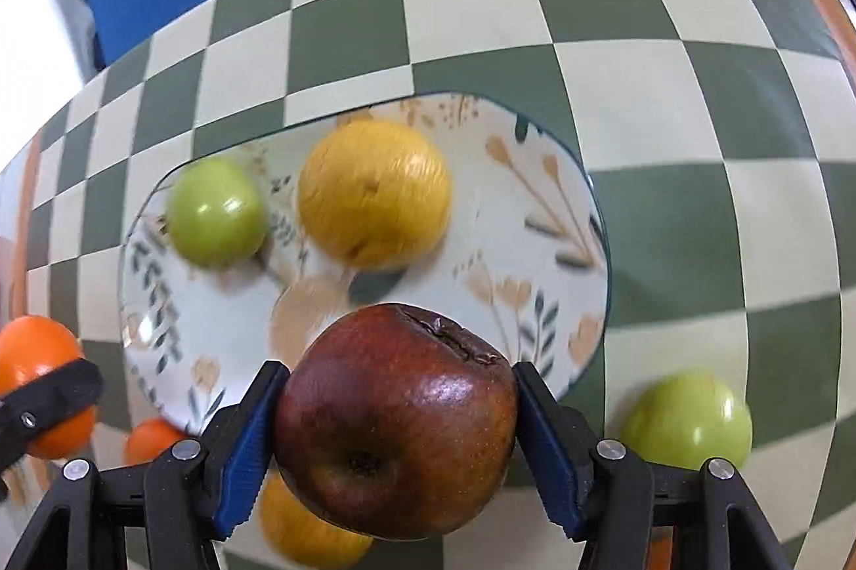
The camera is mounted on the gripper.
Operator: Once the picture is given a quarter turn to the right, is the yellow citrus at pixel x=372, y=183 positioned higher or lower than the green apple at pixel x=215, y=210?
Robot: Lower.
Operator: If the image were spun half a turn in its own plane, would the yellow citrus at pixel x=372, y=183 lie to the left or right of the green apple at pixel x=215, y=210?
Robot: Left.
